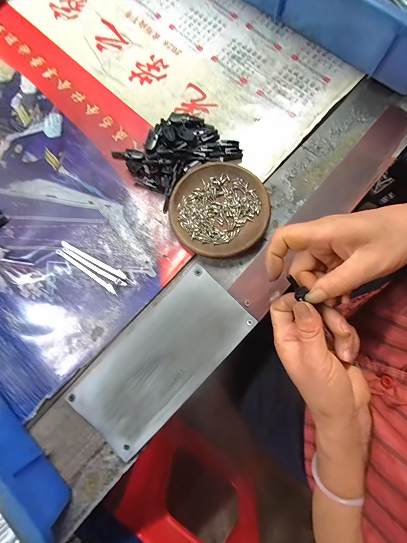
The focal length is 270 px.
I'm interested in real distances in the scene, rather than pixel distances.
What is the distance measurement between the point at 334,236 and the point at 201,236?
14.5cm

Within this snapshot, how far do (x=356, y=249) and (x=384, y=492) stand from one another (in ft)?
0.664

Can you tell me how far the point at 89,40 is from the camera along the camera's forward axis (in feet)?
1.231

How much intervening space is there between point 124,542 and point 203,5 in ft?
2.503

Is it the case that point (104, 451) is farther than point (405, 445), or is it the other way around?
point (104, 451)

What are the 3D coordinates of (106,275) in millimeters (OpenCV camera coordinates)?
(-113, 5, 312)

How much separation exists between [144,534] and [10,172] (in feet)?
1.867

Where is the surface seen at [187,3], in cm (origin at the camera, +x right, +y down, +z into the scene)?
(-2.3, -38.3, 38.2)

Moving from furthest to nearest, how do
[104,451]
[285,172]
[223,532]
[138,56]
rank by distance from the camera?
[223,532] > [138,56] > [285,172] > [104,451]

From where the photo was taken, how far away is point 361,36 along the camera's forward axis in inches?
12.49

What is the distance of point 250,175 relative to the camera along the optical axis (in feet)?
1.048

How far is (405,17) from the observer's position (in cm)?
27.1

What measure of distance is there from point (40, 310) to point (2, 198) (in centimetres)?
15.3

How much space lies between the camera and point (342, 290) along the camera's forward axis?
0.222 m

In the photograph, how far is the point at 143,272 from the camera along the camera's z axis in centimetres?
31.6

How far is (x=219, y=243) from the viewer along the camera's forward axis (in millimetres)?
312

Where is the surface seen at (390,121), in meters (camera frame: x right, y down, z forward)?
(0.237, -0.190, 0.340)

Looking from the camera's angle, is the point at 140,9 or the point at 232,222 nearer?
the point at 232,222

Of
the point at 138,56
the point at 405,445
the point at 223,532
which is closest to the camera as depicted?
the point at 405,445

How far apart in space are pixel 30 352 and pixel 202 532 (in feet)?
2.776

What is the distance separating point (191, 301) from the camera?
0.997ft

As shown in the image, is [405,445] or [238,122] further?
[238,122]

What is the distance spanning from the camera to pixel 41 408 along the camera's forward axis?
291 mm
